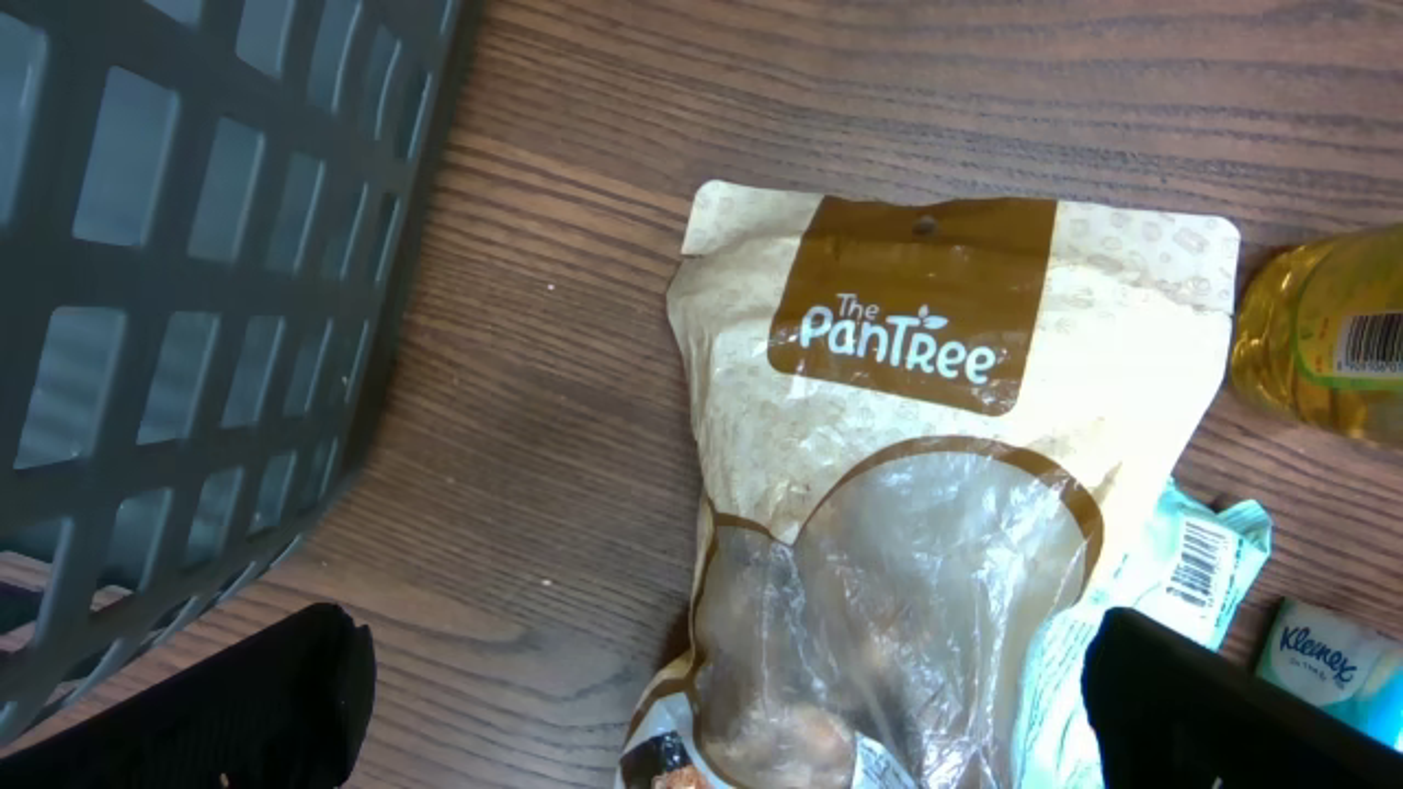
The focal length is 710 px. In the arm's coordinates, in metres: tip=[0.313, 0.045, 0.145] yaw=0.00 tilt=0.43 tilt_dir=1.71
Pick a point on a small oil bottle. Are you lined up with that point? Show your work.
Small oil bottle: at (1318, 349)
Where the gripper would land: (727, 501)
Gap right in the image ≈ 0.167 m
Gap up in the image ≈ 0.045 m
Image right, in the arm's axes = (cos(yaw), sin(yaw)) = (cos(0.00), sin(0.00)) = (1.000, 0.000)
Image up, in the arm's axes = (-sin(yaw), cos(yaw)) = (0.000, 1.000)
Move = gap right × image right + gap up × image up = 0.167 × (1.000, 0.000) + 0.045 × (0.000, 1.000) = (0.167, 0.045) m
New position = tip + move = (0.313, 0.045) + (0.167, 0.045) = (0.480, 0.090) m
Distance to move = √(0.167² + 0.045²) = 0.173 m
Lined up (within 0.02 m)? 0.173 ≥ 0.02, so no
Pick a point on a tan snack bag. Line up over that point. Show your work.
Tan snack bag: at (956, 353)
Where the gripper would land: (727, 501)
Gap right in the image ≈ 0.062 m
Gap up in the image ≈ 0.043 m
Image right, in the arm's axes = (cos(yaw), sin(yaw)) = (cos(0.00), sin(0.00)) = (1.000, 0.000)
Image up, in the arm's axes = (-sin(yaw), cos(yaw)) = (0.000, 1.000)
Move = gap right × image right + gap up × image up = 0.062 × (1.000, 0.000) + 0.043 × (0.000, 1.000) = (0.062, 0.043) m
New position = tip + move = (0.313, 0.045) + (0.062, 0.043) = (0.375, 0.088) m
Distance to move = √(0.062² + 0.043²) = 0.075 m
Lined up before the move (within 0.02 m)? 0.075 ≥ 0.02, so no
